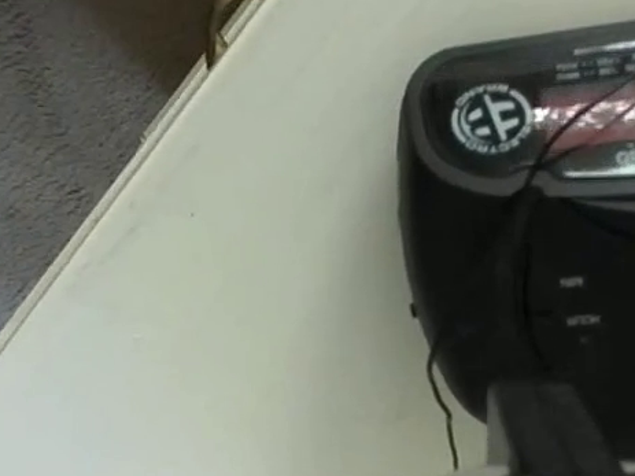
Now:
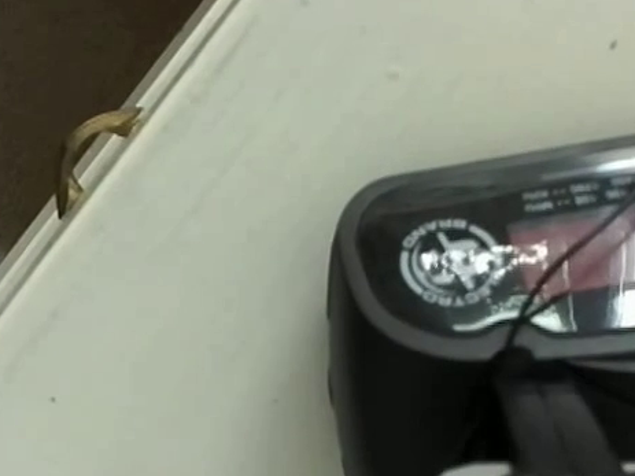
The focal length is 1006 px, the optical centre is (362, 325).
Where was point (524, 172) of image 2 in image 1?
[562, 46]
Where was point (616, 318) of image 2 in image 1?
[614, 168]
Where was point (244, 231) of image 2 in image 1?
[339, 88]
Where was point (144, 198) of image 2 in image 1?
[263, 60]
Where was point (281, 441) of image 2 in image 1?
[364, 256]
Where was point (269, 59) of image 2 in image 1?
out of view
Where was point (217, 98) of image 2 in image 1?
out of view
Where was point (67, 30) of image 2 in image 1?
out of view
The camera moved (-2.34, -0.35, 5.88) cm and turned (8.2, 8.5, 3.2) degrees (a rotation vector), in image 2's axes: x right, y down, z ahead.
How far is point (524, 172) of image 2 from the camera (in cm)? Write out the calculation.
Same point in image 1: (562, 46)
Lens distortion: small
Without the rotation = (562, 46) rotated by (-8.2, -8.5, -3.2) degrees = (395, 194)
Parallax in x = 395 − 524 = -129 px
Pixels from centre = 395 − 362 = 33 px
Depth = (focal length × move right − pixels from centre × move ahead) ÷ parallax = (1006 × (-2.34) − 33 × 5.88) ÷ (-129) = (-2354.04 − 194.04) ÷ (-129) = -2548.08 ÷ (-129) = 19.8 cm
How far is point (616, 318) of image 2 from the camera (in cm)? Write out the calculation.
Same point in image 1: (614, 168)
Lens distortion: small
Without the rotation = (614, 168) rotated by (-8.2, -8.5, -3.2) degrees = (453, 306)
Parallax in x = 453 − 616 = -163 px
Pixels from centre = 453 − 362 = 91 px
Depth = (focal length × move right − pixels from centre × move ahead) ÷ parallax = (1006 × (-2.34) − 91 × 5.88) ÷ (-163) = (-2354.04 − 535.08) ÷ (-163) = -2889.12 ÷ (-163) = 17.7 cm
